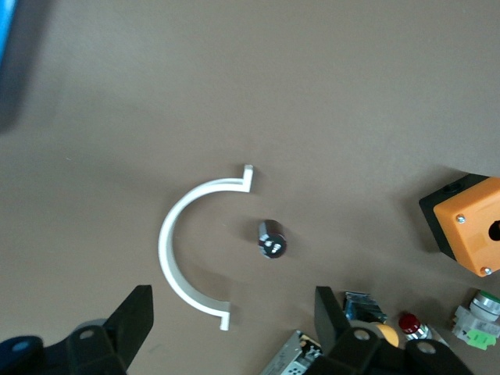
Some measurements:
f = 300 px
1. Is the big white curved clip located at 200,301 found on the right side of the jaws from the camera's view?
No
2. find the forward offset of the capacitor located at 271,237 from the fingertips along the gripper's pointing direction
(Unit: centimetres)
Roughly 14.4 centimetres.
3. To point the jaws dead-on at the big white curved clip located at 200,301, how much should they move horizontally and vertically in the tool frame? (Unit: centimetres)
To line the gripper up with the big white curved clip located at 200,301 in its own frame, it should move 5.1 centimetres left and 8.4 centimetres down.
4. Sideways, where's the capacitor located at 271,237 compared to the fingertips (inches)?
Roughly 1.2 inches right.
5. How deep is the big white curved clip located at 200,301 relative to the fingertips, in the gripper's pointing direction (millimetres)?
The big white curved clip located at 200,301: 185 millimetres.
